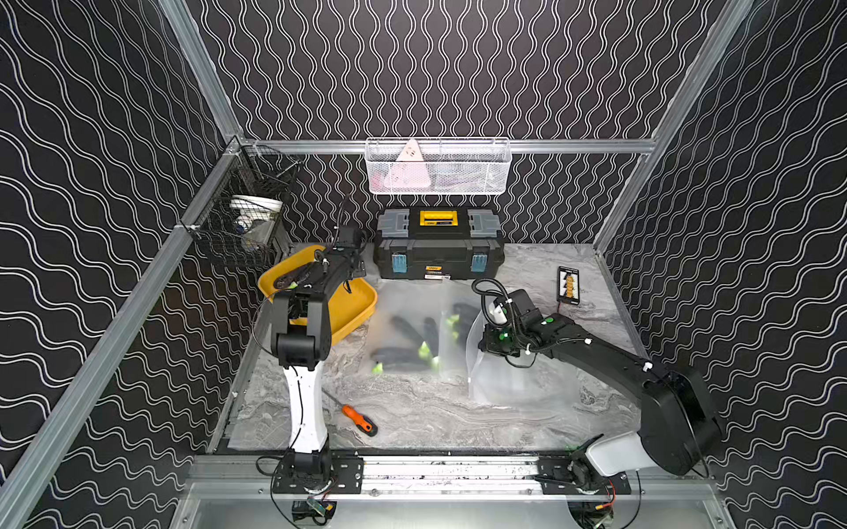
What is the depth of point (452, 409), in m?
0.857
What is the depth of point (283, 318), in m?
0.584
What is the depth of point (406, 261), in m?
1.024
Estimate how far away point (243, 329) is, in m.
0.997
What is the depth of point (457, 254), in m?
1.004
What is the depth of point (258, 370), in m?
0.919
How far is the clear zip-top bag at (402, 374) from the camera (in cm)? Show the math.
Physical size ≈ 20.3 cm
Edges: (365, 372), (438, 376)
Size in the image = √((438 - 365)² + (376 - 372)²) = 73 px
Focal length ≈ 330 px
Distance from the camera = focal length × physical size / size in the image = 330 × 20.3 / 73 = 91.8 cm
